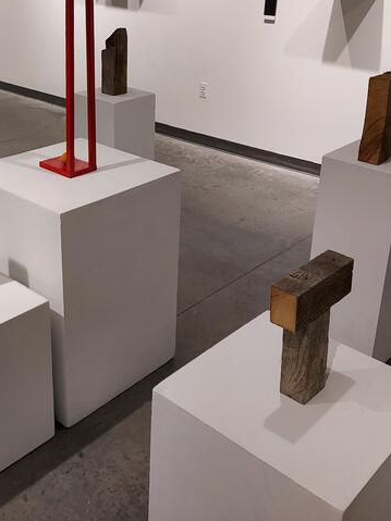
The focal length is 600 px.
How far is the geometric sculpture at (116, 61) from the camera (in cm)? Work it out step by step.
Edge pixels: (116, 28), (116, 95)
Physical span: about 31.4 cm
Span in the image = 95 - 28 = 67 px
Distance = focal length * physical span / span in the image = 600 * 31.4 / 67 = 281.2 cm
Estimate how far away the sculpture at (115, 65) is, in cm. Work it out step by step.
Edge pixels: (115, 28), (115, 96)
Physical span: about 31.3 cm
Span in the image = 96 - 28 = 68 px
Distance = focal length * physical span / span in the image = 600 * 31.3 / 68 = 276.2 cm
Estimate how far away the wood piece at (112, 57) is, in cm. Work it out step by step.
Edge pixels: (116, 28), (116, 95)
Physical span: about 31.4 cm
Span in the image = 95 - 28 = 67 px
Distance = focal length * physical span / span in the image = 600 * 31.4 / 67 = 281.2 cm
